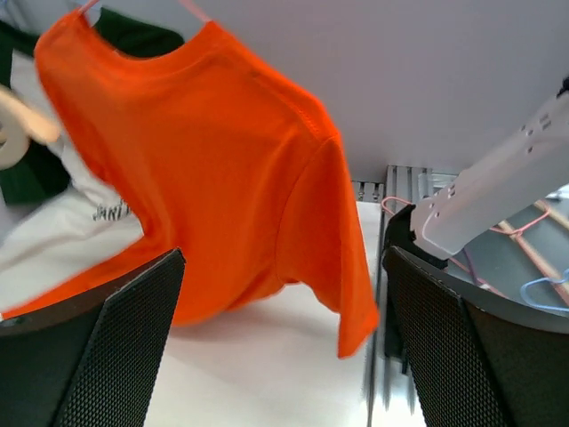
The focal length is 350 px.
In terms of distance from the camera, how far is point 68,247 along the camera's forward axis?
2.170 ft

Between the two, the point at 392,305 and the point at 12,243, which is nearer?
the point at 392,305

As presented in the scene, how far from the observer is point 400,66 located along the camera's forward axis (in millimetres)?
584

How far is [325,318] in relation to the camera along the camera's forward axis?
0.509 meters

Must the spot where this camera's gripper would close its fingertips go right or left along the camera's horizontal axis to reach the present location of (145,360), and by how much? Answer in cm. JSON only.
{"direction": "left", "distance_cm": 4.5}

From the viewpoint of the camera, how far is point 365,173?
751 mm

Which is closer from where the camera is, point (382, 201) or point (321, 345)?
point (321, 345)

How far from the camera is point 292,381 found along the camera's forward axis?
0.450 metres

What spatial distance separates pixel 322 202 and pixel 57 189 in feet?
2.276

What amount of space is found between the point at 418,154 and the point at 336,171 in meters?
0.518

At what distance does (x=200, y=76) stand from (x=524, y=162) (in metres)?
0.285

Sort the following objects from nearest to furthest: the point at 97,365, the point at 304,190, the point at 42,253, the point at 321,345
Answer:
1. the point at 97,365
2. the point at 304,190
3. the point at 321,345
4. the point at 42,253

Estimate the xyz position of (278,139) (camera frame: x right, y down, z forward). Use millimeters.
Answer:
(-7, -59, 268)

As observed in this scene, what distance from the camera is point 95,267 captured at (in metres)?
0.613

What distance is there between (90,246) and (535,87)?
83.2 cm

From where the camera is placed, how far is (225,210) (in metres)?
0.354

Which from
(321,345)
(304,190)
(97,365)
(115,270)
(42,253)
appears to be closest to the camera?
(97,365)

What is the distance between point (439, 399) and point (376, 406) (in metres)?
0.368

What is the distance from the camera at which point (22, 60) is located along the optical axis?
549mm

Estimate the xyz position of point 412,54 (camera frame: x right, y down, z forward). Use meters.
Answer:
(0.206, -0.265, 0.567)

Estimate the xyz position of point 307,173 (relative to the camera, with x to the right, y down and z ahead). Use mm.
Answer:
(15, -31, 260)

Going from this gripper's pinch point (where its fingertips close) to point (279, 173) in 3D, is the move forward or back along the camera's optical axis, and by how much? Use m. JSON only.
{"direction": "forward", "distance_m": 0.132}

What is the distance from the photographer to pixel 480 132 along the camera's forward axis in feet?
2.094

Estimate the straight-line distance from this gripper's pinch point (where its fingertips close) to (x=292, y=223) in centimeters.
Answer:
15.3

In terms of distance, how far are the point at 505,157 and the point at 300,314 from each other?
33.6 cm

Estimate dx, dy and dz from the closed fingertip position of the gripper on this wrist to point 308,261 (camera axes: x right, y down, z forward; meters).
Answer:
(0.021, 0.024, 0.173)

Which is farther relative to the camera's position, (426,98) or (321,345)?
(426,98)
